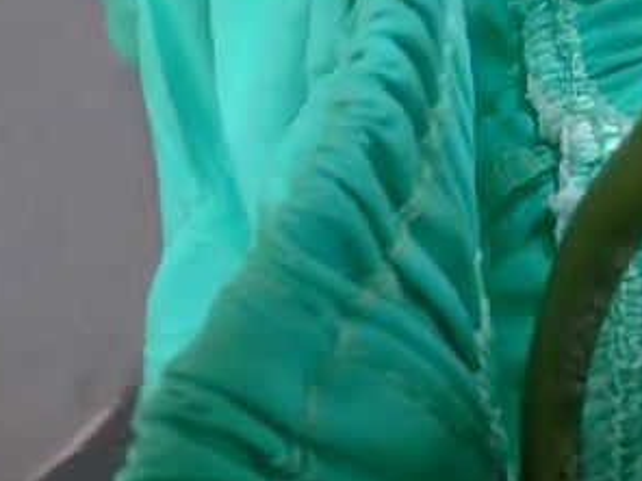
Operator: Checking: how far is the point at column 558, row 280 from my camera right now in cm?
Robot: 9.5
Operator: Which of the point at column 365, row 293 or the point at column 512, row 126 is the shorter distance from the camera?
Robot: point at column 365, row 293
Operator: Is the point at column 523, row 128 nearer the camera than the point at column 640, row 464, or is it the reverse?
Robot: point at column 640, row 464
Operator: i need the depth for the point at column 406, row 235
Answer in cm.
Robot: 8.6
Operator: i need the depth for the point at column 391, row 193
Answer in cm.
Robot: 8.6
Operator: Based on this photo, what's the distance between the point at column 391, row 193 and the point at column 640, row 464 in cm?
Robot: 3.9
